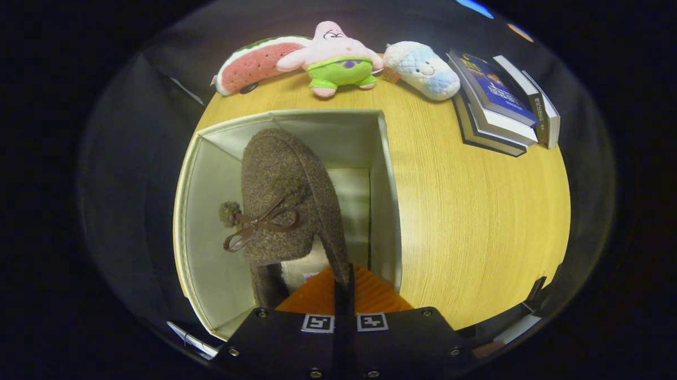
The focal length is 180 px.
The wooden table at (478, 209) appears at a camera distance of 26.1 centimetres.
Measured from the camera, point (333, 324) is 6.0 centimetres away.
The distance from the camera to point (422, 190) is 28.1 centimetres.
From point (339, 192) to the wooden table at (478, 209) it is 25.4 centimetres.
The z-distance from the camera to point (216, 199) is 17.7 centimetres.
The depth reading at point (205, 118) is 38.2 centimetres.
